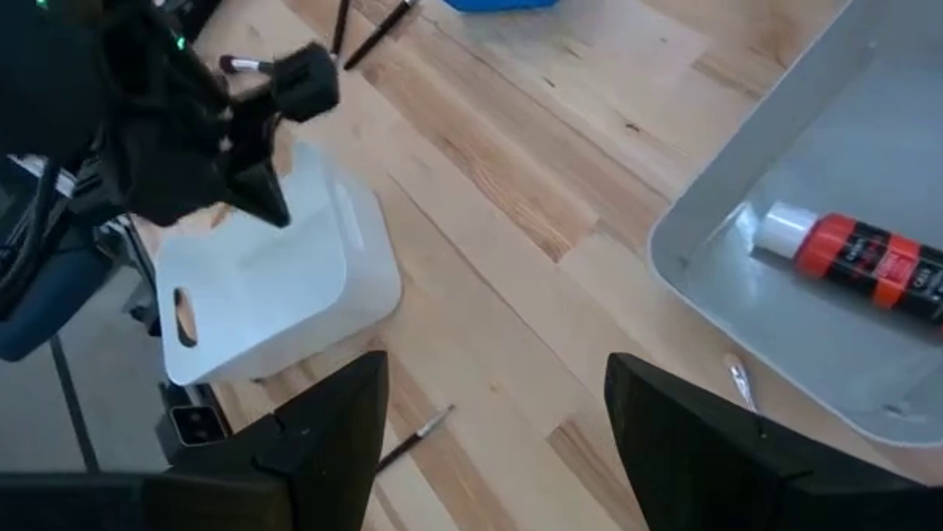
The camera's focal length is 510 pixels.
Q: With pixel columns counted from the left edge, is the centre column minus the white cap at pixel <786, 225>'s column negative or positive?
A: negative
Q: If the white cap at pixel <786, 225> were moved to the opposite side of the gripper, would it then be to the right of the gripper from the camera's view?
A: no
